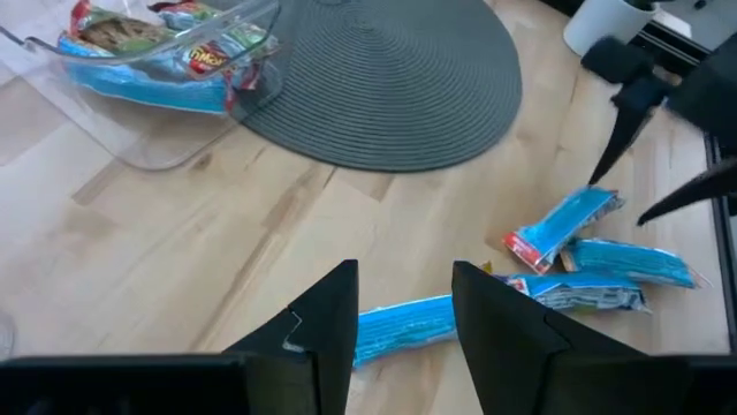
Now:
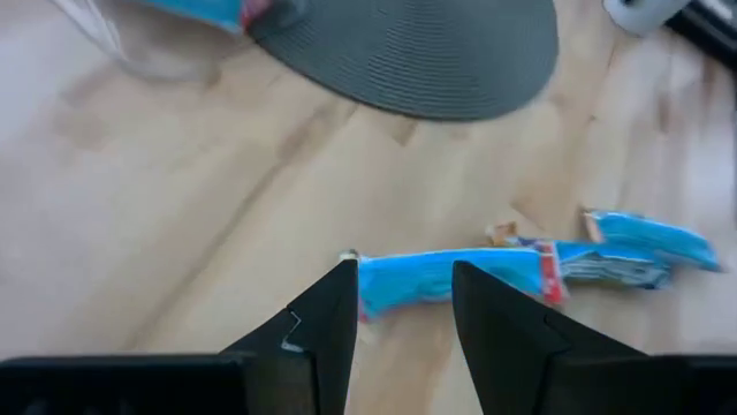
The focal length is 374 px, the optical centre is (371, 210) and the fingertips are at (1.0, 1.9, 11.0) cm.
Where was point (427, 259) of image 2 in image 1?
[408, 309]
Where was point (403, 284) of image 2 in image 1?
[387, 335]
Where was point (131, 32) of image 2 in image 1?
[131, 131]
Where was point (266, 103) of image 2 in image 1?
[253, 177]
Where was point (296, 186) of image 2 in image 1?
[284, 251]
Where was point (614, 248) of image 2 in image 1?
[583, 277]
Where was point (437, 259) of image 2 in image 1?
[416, 309]
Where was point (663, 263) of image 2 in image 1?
[634, 285]
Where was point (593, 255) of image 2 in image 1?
[563, 287]
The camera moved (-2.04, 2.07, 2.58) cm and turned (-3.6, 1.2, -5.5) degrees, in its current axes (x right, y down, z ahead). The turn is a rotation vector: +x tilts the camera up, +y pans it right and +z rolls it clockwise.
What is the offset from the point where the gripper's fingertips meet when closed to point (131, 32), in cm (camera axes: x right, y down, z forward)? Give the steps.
Same point in image 1: (131, 131)
Lens distortion: small
With the camera's turn undone = (131, 131) rotated by (3.6, -1.2, 5.5) degrees = (126, 81)
Disparity in y = 81 - 32 = 49 px
Pixels from centre = 81 - 210 = -129 px
Depth = (focal length · move down - pixels from centre · move ahead) / disparity = (374 · 2.07 - (-129) · 2.58) / 49 = (774.18 - (-332.82)) / 49 = 1107 / 49 = 22.6 cm
Right of the camera ≈ -14.7 cm
Down from the camera ≈ -10.9 cm
From the fingertips = (right, down, depth) - fingertips = (-14.7, -10.9, 22.6) - (1.0, 1.9, 11.0) = (-15.7, -12.8, 11.6) cm
Would the fingertips close on that exact spot? no
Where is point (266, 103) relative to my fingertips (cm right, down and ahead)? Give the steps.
Same point in image 1: (253, 177)
Lens distortion: small
With the camera's turn undone = (253, 177) rotated by (3.6, -1.2, 5.5) degrees = (248, 141)
Disparity in y = 141 - 103 = 38 px
Pixels from centre = 141 - 210 = -69 px
Depth = (focal length · move down - pixels from centre · move ahead) / disparity = (374 · 2.07 - (-69) · 2.58) / 38 = (774.18 - (-178.02)) / 38 = 952.2 / 38 = 25.1 cm
Right of the camera = (x - centre x) · depth / focal length = (266 - 371) · 25.1 / 374 = -7.0 cm
Down from the camera = (y - centre y) · depth / focal length = (103 - 210) · 25.1 / 374 = -7.2 cm
From the fingertips = (right, down, depth) - fingertips = (-7.0, -7.2, 25.1) - (1.0, 1.9, 11.0) = (-8.0, -9.1, 14.1) cm
Would the fingertips close on that exact spot? no
